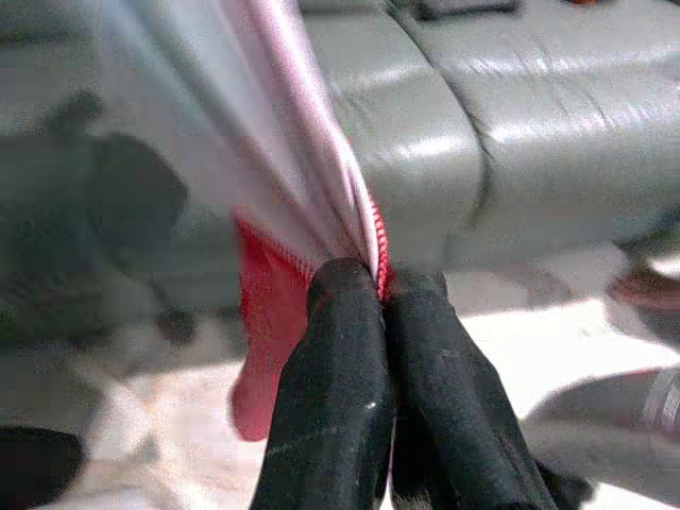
Operator: Which is farther away in this picture, point x=602, y=138 or point x=184, y=434? Use a full sentence.
Robot: Of point x=602, y=138 and point x=184, y=434, the one farther from the camera is point x=184, y=434.
Operator: Tell me the distance from the viewpoint to point x=625, y=156. Use a full sentence.
Robot: The camera sees point x=625, y=156 at a depth of 25 inches.
Operator: Tell me whether point x=625, y=115 is closer to the camera than point x=320, y=282.
Robot: no
Operator: How far is point x=389, y=267 from me, looking through this camera? Use a full sentence.
Robot: The distance between the lens and point x=389, y=267 is 3 inches.
Operator: Depth to point x=134, y=409, please. Use a full sentence.
Robot: In camera coordinates, point x=134, y=409 has a depth of 30 inches.
